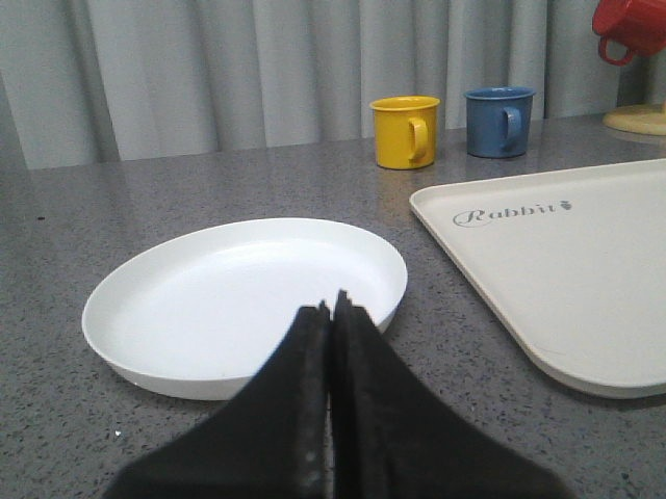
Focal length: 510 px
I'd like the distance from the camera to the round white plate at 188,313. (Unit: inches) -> 12.3
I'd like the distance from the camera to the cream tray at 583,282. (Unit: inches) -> 12.0
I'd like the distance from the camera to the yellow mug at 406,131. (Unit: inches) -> 21.4
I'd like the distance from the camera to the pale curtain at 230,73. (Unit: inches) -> 27.3
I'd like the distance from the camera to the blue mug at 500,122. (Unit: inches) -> 21.9
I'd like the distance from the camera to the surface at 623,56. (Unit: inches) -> 25.1
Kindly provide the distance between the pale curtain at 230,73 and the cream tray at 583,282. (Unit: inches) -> 21.2
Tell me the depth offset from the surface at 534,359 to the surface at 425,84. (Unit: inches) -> 19.5
